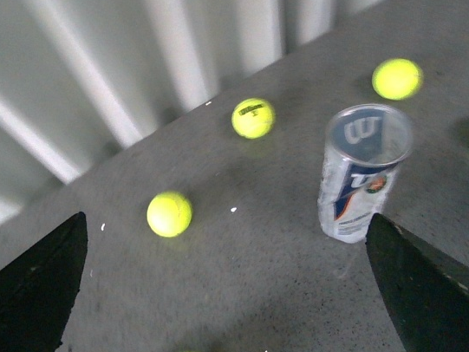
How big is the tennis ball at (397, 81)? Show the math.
Real span ≈ 6.4 cm
Endpoints: (397, 59), (397, 100)
Apparent span = 100 − 59 = 41 px
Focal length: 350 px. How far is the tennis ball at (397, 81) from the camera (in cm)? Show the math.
Depth = focal length × real span ÷ apparent span = 350 × 6.4 ÷ 41 = 54.6 cm
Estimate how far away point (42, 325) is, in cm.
7.7
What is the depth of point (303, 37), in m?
0.717
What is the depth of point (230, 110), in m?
0.677
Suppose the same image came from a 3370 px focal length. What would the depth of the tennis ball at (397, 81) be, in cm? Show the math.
Depth = focal length × real span ÷ apparent span = 3370 × 6.4 ÷ 41 = 526.0 cm
